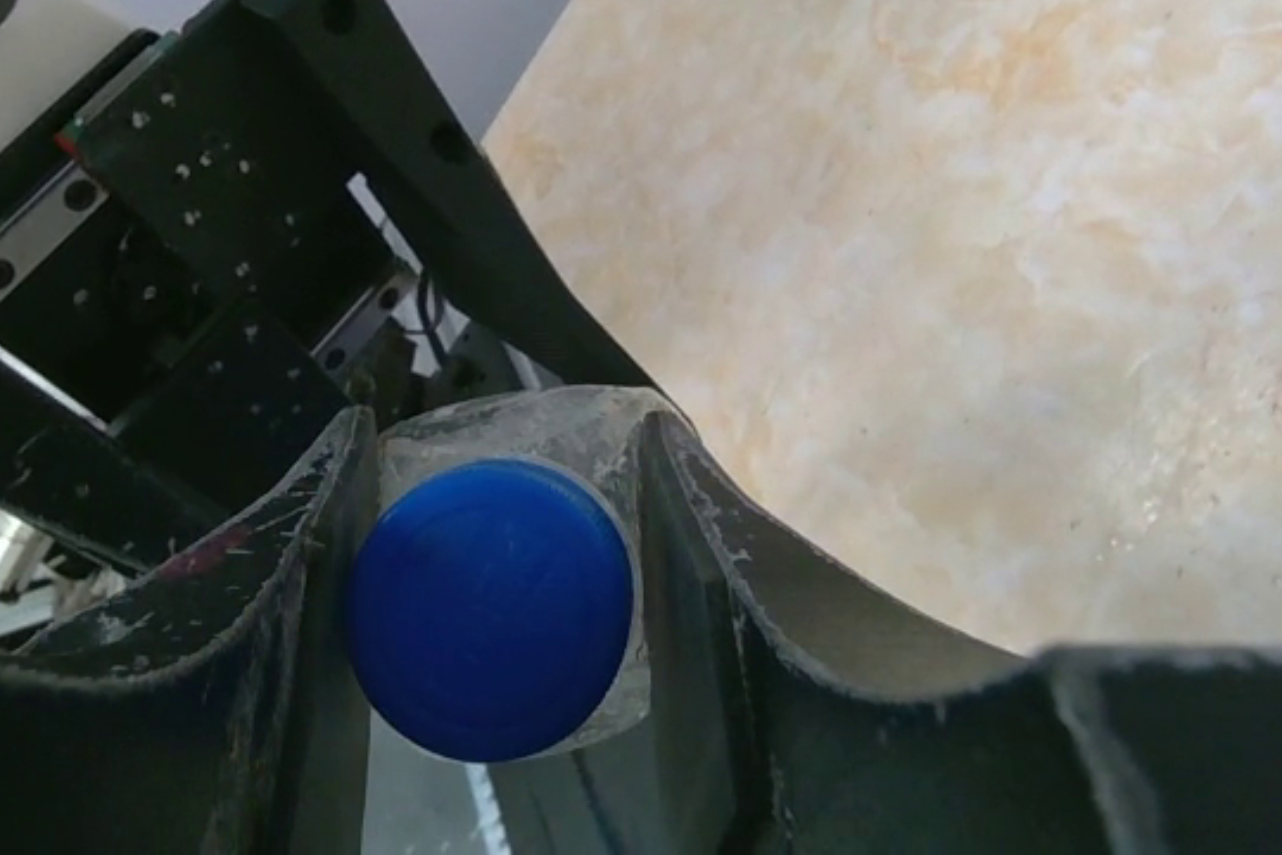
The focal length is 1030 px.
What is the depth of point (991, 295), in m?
0.34
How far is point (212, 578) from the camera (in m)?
0.09
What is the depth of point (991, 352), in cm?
33.5
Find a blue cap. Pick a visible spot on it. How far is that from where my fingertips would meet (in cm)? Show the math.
Where the fingertips would meet: at (521, 434), depth: about 14.9 cm
Blue cap: at (487, 611), depth: about 9.8 cm
Ahead = object depth - fingertip depth = 9.8 - 14.9 = -5.1 cm
Right of the fingertips: about -0.2 cm
Down from the fingertips: about 1.0 cm
Distance = sqrt(ahead^2 + right^2 + down^2) = sqrt((-5.1)^2 + (-0.2)^2 + 1.0^2) = 5.2 cm
